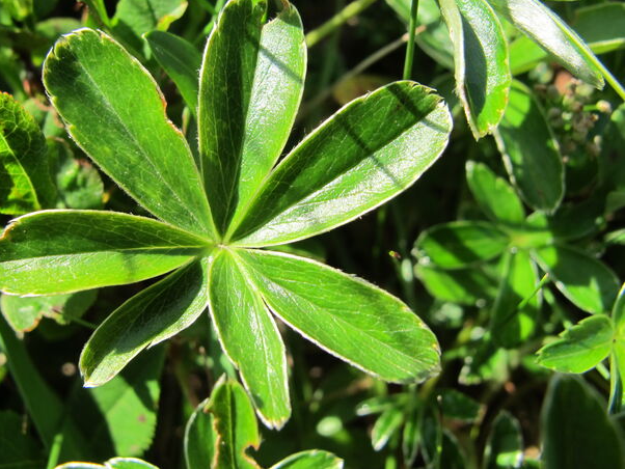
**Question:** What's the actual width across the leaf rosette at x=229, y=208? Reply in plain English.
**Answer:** Side to side, the width of the leaf rosette at x=229, y=208 is about 4.7 cm.

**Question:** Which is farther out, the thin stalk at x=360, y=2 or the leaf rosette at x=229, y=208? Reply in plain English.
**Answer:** Ranking the thin stalk at x=360, y=2 and the leaf rosette at x=229, y=208 by depth, the farther comes out as the thin stalk.

